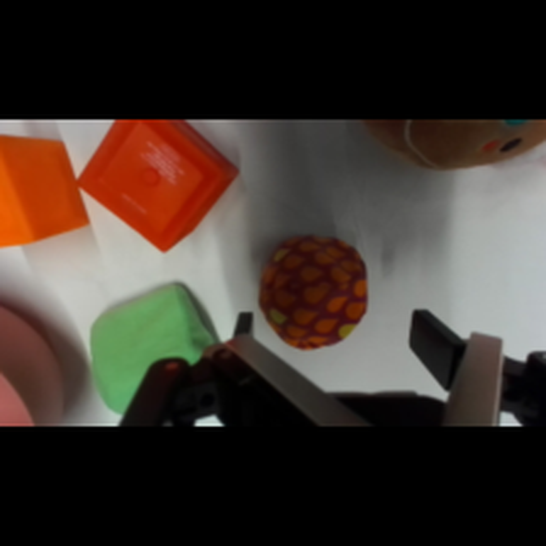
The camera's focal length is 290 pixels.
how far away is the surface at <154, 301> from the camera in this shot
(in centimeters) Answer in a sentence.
The camera sees the surface at <154, 301> at a depth of 20 cm.

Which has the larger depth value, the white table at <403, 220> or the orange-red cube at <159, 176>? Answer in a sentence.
Ranking the white table at <403, 220> and the orange-red cube at <159, 176> by depth, the farther comes out as the white table.

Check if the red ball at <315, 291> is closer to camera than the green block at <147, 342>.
yes

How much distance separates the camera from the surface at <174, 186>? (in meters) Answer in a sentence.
From where the picture was taken, the surface at <174, 186> is about 0.15 m away.

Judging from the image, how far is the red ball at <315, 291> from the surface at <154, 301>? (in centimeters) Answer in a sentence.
The distance of the red ball at <315, 291> from the surface at <154, 301> is about 11 cm.

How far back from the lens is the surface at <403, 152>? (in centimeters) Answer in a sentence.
From the lens, the surface at <403, 152> is about 15 cm away.

